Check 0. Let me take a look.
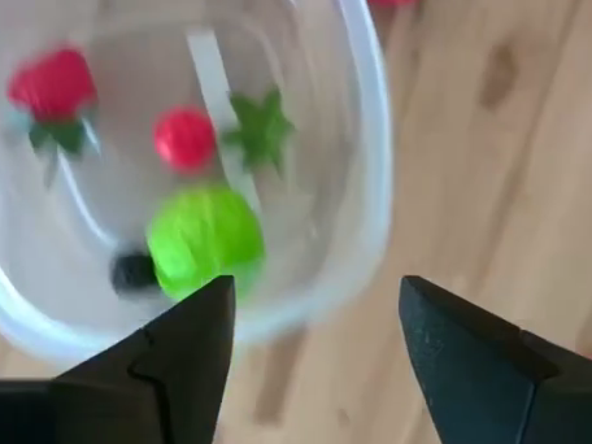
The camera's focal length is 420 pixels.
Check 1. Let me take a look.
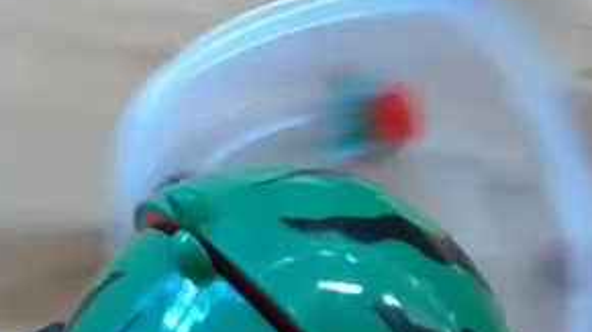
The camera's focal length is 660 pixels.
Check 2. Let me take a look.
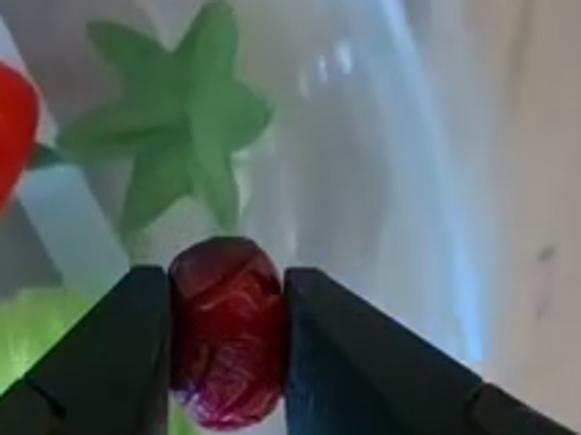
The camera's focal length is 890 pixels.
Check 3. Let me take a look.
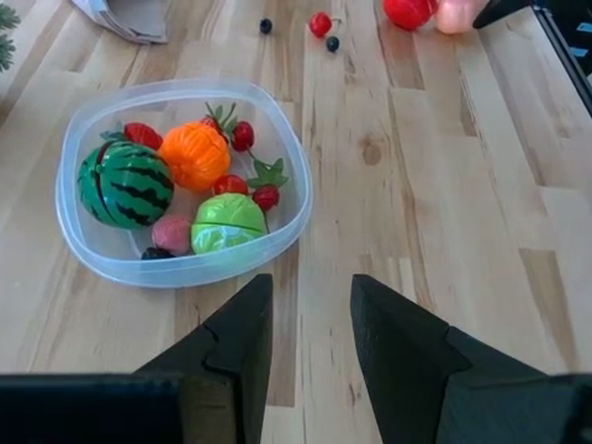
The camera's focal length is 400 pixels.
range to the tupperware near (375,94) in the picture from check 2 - 158 mm
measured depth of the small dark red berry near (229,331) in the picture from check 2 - 99 mm
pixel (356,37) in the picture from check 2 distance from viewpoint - 153 mm
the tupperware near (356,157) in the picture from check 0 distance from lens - 213 mm
